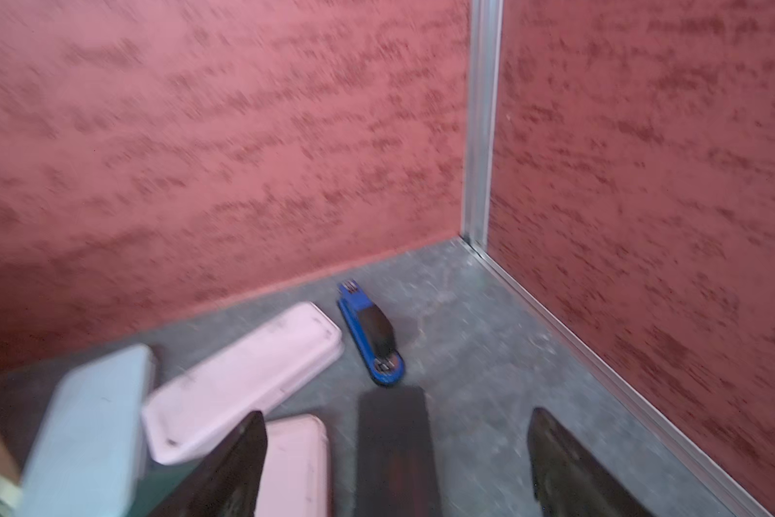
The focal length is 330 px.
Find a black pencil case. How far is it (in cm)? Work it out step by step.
Position in the image: (394, 466)
Endpoints: (356, 464), (435, 464)
Apparent size = 435 - 356 = 79 px
Actual size ~ 6.6 cm
Distance from the camera = focal length * actual size / apparent size = 330 * 6.6 / 79 = 27.6 cm
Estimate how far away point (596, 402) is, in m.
0.332
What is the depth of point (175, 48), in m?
0.364
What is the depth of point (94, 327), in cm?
47.2
